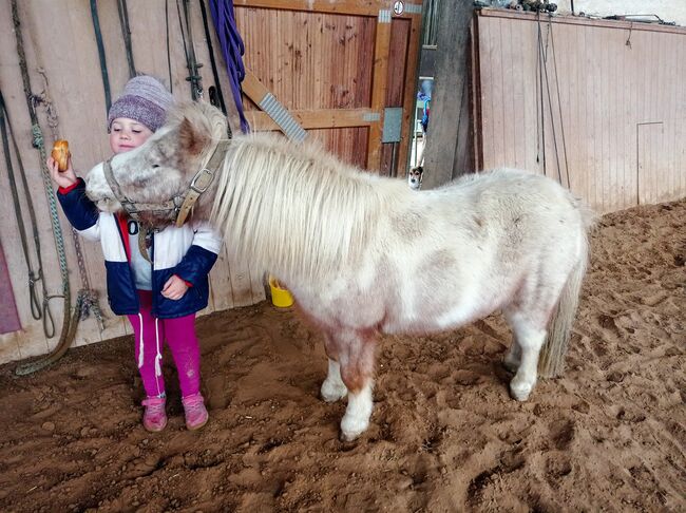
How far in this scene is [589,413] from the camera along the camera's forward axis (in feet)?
7.22

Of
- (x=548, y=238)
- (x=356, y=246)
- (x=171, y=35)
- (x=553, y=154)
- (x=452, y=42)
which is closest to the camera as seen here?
(x=356, y=246)

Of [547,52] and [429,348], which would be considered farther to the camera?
[547,52]

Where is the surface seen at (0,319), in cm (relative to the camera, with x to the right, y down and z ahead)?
(-202, 37, 247)

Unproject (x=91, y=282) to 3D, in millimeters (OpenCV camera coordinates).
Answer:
(-1596, 164, 2650)

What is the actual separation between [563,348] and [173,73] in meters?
2.84

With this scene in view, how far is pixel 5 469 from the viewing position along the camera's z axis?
73.4 inches

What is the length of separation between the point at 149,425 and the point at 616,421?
2.38 meters

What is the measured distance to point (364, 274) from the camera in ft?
5.59

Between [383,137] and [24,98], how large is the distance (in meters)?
2.42

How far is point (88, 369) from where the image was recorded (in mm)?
2523

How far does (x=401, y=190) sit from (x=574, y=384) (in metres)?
1.60

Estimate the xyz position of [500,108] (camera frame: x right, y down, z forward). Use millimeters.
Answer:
(1438, -1352, 3811)

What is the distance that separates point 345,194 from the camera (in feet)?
5.28

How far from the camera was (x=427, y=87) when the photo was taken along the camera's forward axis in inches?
266

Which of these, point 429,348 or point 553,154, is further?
point 553,154

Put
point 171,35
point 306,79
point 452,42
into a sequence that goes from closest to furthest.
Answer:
point 171,35 → point 306,79 → point 452,42

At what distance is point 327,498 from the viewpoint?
1.75m

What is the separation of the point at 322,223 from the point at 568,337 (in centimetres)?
169

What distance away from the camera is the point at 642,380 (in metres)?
2.43

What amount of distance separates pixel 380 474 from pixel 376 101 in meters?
2.68

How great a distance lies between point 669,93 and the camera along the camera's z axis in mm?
5336

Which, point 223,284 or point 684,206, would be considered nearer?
point 223,284
